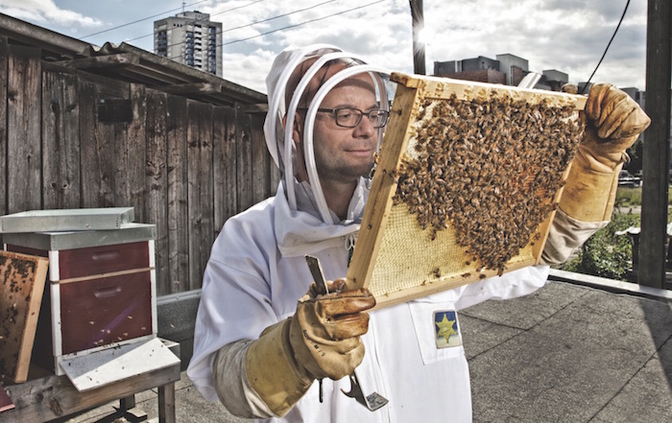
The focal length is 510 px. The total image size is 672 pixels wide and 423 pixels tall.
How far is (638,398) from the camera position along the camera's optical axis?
4.16 meters

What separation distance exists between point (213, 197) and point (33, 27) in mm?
2323

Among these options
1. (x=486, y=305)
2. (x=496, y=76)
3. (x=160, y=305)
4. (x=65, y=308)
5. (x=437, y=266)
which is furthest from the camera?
(x=496, y=76)

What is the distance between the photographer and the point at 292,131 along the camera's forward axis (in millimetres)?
1658

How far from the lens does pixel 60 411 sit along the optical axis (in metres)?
2.48

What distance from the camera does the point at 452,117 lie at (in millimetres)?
1376

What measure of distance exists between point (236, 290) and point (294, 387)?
38cm

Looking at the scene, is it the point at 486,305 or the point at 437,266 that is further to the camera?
the point at 486,305

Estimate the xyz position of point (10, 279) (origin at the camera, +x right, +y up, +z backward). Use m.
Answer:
(-1.65, -0.34, -2.59)

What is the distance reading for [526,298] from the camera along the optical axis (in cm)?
676

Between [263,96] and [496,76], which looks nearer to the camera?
[263,96]

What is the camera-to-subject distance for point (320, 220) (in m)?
1.65

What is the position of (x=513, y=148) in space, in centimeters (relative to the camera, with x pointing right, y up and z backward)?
(55, 20, -159)

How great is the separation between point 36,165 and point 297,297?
3190 millimetres

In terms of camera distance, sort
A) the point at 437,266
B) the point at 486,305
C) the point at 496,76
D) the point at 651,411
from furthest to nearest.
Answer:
1. the point at 496,76
2. the point at 486,305
3. the point at 651,411
4. the point at 437,266

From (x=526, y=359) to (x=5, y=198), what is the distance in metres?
4.71

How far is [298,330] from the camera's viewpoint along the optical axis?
51.7 inches

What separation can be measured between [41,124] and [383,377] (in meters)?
3.55

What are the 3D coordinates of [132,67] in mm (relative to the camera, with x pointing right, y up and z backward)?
(-1615, 1146, -4070)

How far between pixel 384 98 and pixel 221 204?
385 cm

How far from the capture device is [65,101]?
13.4 feet

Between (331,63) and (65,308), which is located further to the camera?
(65,308)

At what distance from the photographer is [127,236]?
2846 millimetres
